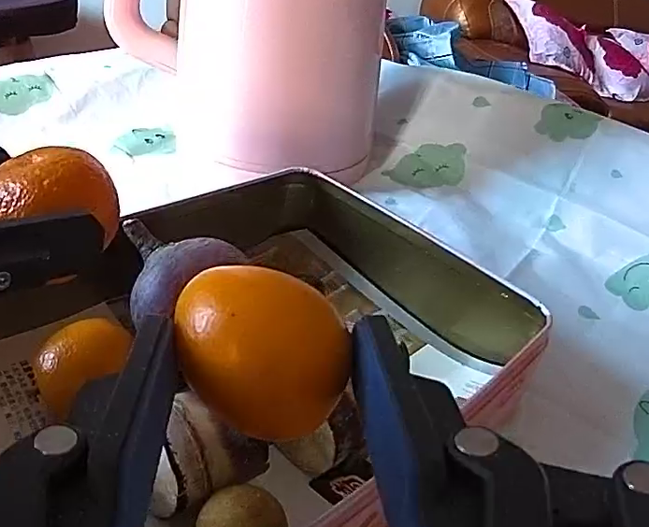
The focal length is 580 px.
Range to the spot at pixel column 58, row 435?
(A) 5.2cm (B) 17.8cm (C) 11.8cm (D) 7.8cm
D

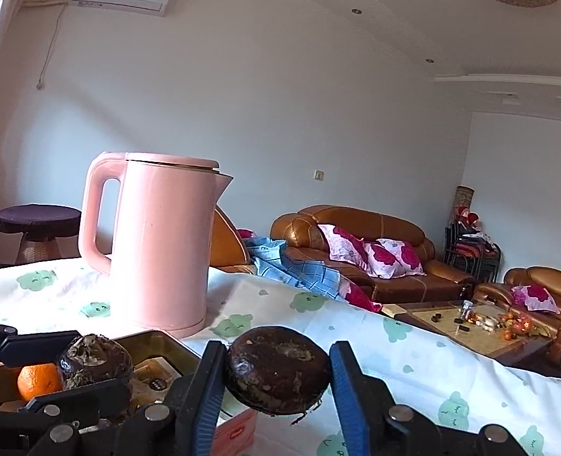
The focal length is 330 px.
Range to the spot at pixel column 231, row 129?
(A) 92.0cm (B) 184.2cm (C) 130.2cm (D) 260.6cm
D

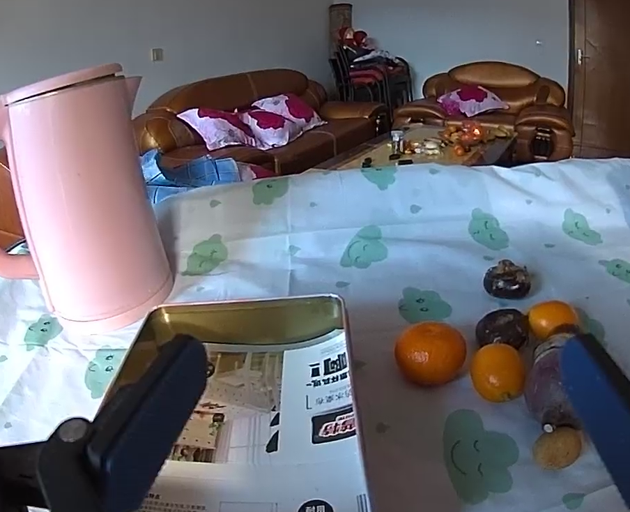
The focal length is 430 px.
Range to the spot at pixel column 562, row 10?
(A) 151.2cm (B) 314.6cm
B

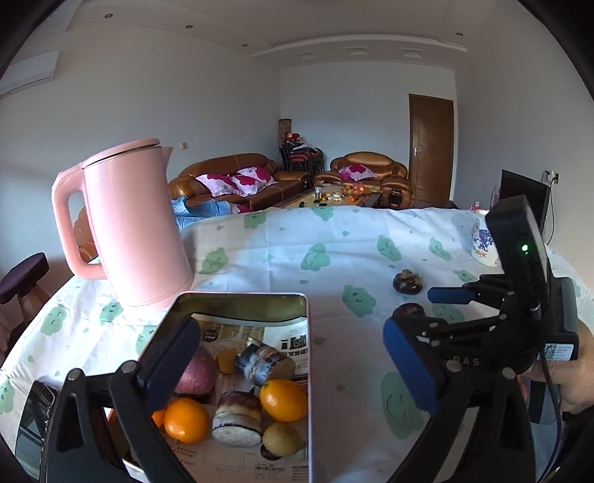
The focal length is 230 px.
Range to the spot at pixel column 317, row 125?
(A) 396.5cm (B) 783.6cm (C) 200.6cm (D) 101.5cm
A

